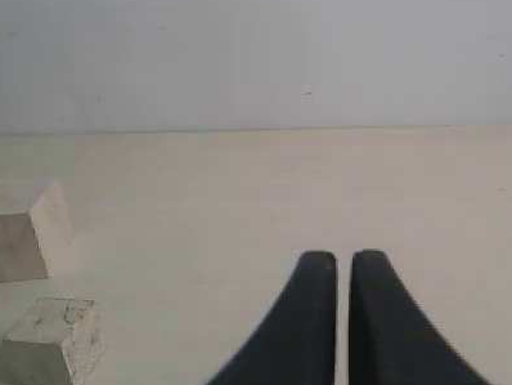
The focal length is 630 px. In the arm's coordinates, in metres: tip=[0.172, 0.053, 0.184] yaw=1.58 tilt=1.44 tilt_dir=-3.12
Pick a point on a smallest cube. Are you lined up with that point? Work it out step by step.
Smallest cube: at (54, 345)
Where the gripper would land, going straight down: below the picture
Offset right in the picture ≈ -0.179 m
Offset up in the picture ≈ 0.176 m
Picture right, in the arm's axes = (cos(yaw), sin(yaw)) = (cos(1.58), sin(1.58)) = (-0.009, 1.000)
Picture up, in the arm's axes = (-sin(yaw), cos(yaw)) = (-1.000, -0.009)
Move = offset right × picture right + offset up × picture up = -0.179 × (-0.009, 1.000) + 0.176 × (-1.000, -0.009) = (-0.174, -0.181) m
New position = tip + move = (0.172, 0.053) + (-0.174, -0.181) = (-0.002, -0.128) m
Length of the move = √((-0.174)² + (-0.181)²) = 0.251 m
Lined up (within 0.02 m)? 0.251 ≥ 0.02, so no
